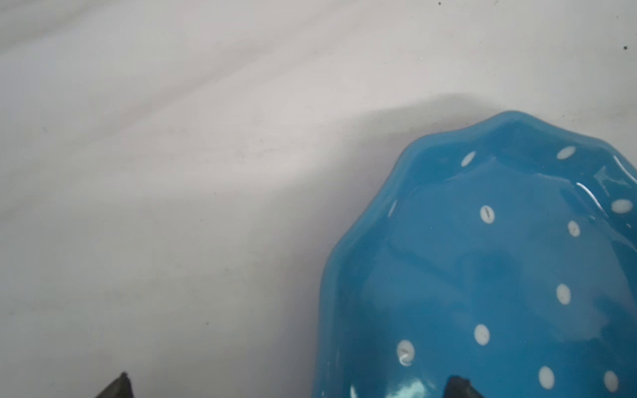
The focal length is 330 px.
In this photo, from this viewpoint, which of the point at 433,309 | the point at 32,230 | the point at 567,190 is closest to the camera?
the point at 32,230

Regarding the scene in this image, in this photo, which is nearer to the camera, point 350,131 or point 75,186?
point 75,186

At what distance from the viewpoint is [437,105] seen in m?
0.161

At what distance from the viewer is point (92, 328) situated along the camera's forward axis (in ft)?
0.313

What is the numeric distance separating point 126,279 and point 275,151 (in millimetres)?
66

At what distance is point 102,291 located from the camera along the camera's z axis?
0.323 ft

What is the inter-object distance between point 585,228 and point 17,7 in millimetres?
239

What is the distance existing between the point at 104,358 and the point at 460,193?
13.8 centimetres

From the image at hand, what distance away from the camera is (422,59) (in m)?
0.165

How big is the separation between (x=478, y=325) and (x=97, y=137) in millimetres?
150

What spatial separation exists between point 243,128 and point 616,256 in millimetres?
169

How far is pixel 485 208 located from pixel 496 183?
0.041 ft

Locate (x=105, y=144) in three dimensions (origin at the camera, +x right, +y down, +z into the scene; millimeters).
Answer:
(-73, -17, 109)

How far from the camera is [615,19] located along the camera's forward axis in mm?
225

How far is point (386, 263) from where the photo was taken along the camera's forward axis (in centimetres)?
12.1

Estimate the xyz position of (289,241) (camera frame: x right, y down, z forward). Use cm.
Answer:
(-1.1, 1.5, 12.2)

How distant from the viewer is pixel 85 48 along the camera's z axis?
0.114 m

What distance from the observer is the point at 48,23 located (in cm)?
11.2

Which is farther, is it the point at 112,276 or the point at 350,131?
the point at 350,131

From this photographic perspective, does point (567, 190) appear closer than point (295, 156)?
No

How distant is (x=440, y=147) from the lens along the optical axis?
12.6 cm

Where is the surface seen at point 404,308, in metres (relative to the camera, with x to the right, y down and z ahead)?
(0.029, 0.036, 0.120)

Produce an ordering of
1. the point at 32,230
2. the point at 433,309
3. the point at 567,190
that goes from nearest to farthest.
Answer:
the point at 32,230
the point at 433,309
the point at 567,190
